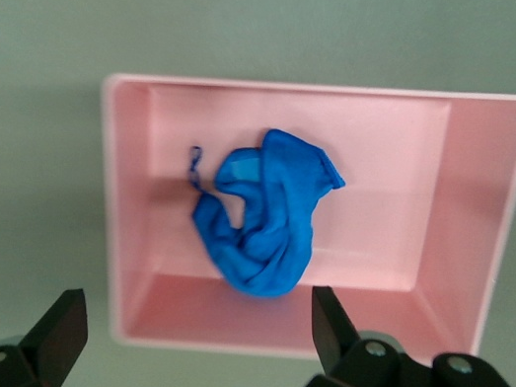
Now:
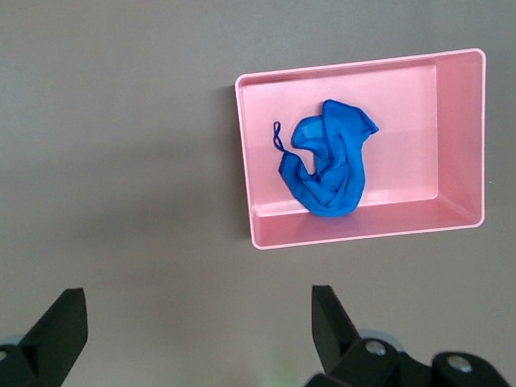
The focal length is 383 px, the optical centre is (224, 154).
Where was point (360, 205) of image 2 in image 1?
[300, 283]
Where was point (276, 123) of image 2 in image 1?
[196, 149]
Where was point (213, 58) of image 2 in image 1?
[112, 35]
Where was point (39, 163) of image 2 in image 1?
out of view
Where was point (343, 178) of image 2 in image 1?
[280, 246]
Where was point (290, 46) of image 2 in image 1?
[232, 36]
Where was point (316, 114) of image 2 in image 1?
[256, 145]
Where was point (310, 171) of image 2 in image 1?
[235, 224]
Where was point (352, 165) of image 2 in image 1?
[294, 233]
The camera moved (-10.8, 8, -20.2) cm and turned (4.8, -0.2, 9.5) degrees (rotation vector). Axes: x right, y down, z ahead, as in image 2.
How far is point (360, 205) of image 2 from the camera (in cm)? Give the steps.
In image 1: (300, 283)
Lens distortion: small
Corrected for the turn = (300, 283) rotated by (-4.8, 0.2, -9.5) degrees = (327, 305)
Shift in y = 305 - 205 = 100 px
Pixels from centre = 305 - 154 = 151 px
Depth = (focal length * move down - pixels from centre * move ahead) / shift = (383 * 8 - 151 * (-20.2)) / 100 = (3064 - (-3050.2)) / 100 = 6114.2 / 100 = 61.1 cm
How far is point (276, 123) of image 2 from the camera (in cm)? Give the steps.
In image 1: (196, 149)
Lens distortion: small
Corrected for the turn = (196, 149) rotated by (-4.8, 0.2, -9.5) degrees = (199, 186)
Shift in x = 199 - 276 = -77 px
Pixels from centre = 199 - 224 = -25 px
Depth = (focal length * move right - pixels from centre * move ahead) / shift = (383 * (-10.8) - (-25) * (-20.2)) / (-77) = (-4136.4 - 505) / (-77) = -4641.4 / (-77) = 60.3 cm
